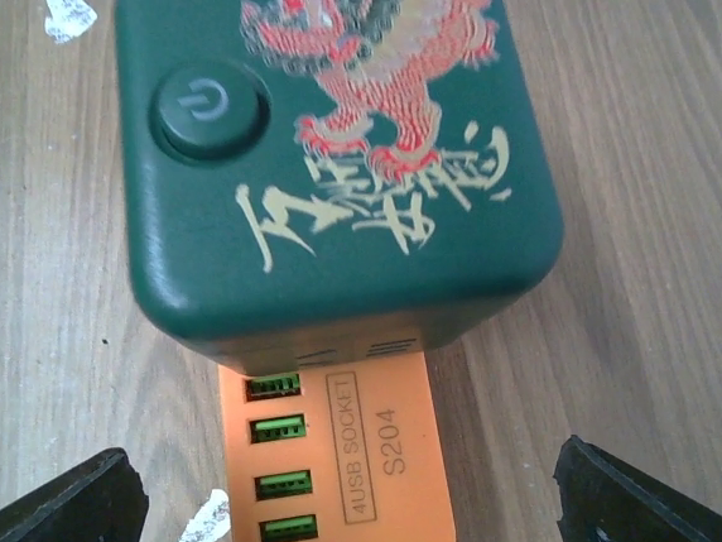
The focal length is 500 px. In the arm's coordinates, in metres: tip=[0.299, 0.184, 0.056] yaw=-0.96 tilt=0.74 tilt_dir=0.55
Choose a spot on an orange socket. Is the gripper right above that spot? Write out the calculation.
Orange socket: at (341, 508)
Where the gripper would land: (347, 471)
Gap right in the image ~ -0.002 m
Gap up in the image ~ -0.007 m
Image right, in the arm's axes = (cos(yaw), sin(yaw)) = (cos(-0.96), sin(-0.96)) = (0.574, -0.819)
Image up, in the arm's axes = (-sin(yaw), cos(yaw)) = (0.819, 0.574)
Move = gap right * image right + gap up * image up = -0.002 * (0.574, -0.819) + (-0.007) * (0.819, 0.574) = (-0.007, -0.002) m
New position = tip + move = (0.299, 0.184) + (-0.007, -0.002) = (0.292, 0.182) m
Length of the move = sqrt((-0.007)**2 + (-0.002)**2) = 0.007 m
Lined up (within 0.02 m)? 0.007 < 0.02, so yes
